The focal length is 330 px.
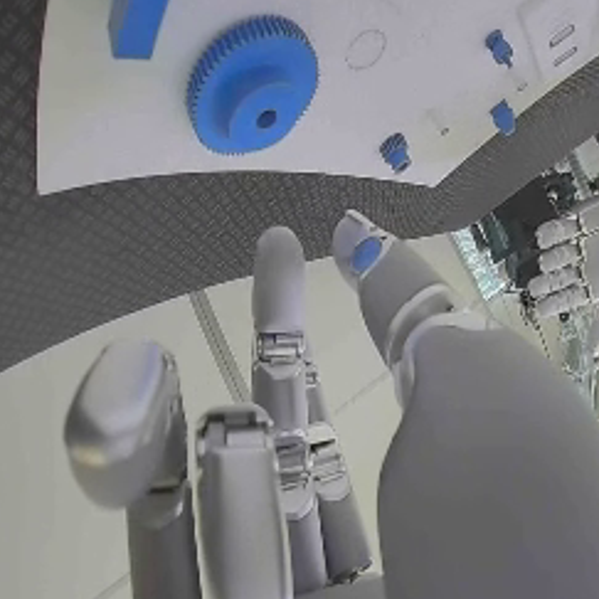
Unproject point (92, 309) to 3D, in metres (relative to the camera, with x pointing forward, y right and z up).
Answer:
(0.221, -0.148, 0.001)

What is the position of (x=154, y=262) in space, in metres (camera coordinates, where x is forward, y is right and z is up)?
(0.226, -0.101, 0.023)

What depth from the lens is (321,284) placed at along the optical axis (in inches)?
45.10

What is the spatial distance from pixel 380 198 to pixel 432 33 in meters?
0.175

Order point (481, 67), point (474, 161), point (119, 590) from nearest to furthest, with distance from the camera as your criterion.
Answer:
point (481, 67), point (474, 161), point (119, 590)

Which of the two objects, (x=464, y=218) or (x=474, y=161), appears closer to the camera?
(x=474, y=161)

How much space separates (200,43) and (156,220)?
0.096 metres

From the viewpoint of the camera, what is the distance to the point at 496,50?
182 millimetres

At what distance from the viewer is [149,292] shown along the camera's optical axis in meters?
0.253

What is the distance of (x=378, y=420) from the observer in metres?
1.027

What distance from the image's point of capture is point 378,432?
101.2cm

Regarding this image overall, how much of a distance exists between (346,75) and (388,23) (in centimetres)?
3.4

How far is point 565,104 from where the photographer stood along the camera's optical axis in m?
0.315

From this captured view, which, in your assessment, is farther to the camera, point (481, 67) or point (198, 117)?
point (481, 67)

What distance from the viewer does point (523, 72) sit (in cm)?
22.6

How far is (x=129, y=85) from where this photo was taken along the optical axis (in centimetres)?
11.4

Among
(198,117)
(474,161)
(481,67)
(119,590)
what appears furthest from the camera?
(119,590)

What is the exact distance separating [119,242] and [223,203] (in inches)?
2.69

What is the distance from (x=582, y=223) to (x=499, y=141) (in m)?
0.130

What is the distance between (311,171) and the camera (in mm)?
247

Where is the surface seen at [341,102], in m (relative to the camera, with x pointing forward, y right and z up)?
(0.199, 0.022, 0.100)

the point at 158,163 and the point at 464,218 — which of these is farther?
the point at 464,218

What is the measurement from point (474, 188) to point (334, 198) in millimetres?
292
